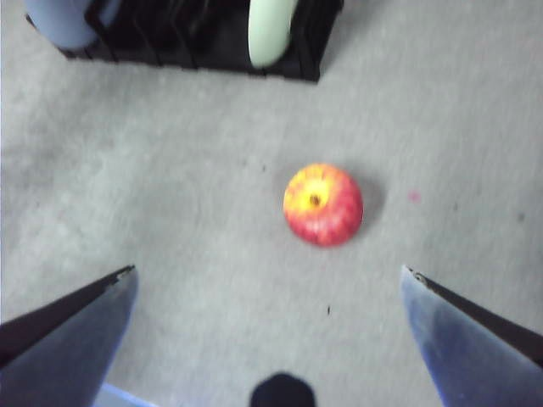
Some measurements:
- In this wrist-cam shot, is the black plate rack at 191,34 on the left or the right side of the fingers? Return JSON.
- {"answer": "left"}
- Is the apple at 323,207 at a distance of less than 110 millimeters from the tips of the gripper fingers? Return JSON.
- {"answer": false}
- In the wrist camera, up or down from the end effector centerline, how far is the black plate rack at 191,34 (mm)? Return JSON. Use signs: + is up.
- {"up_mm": 95}
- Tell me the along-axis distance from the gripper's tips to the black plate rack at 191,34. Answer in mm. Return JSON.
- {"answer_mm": 412}
